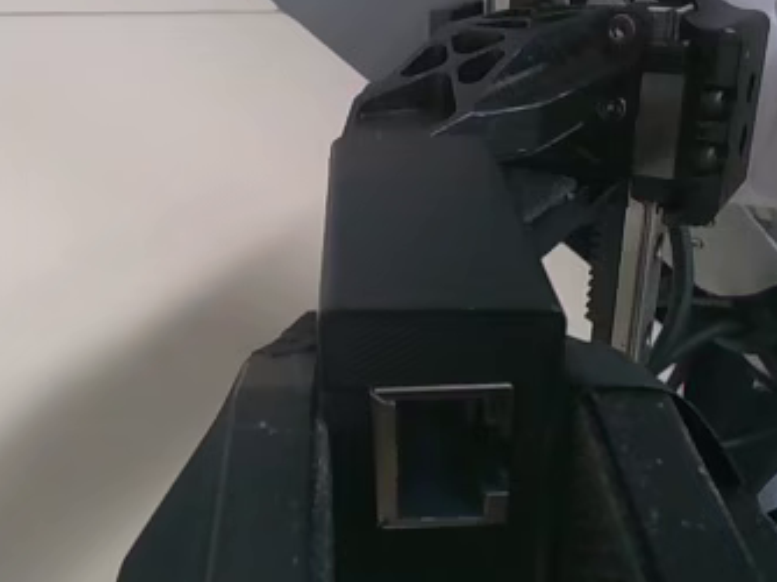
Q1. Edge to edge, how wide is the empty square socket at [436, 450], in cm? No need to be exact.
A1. Looks like 1 cm.

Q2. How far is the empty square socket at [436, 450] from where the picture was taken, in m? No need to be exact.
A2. It's 0.07 m away.

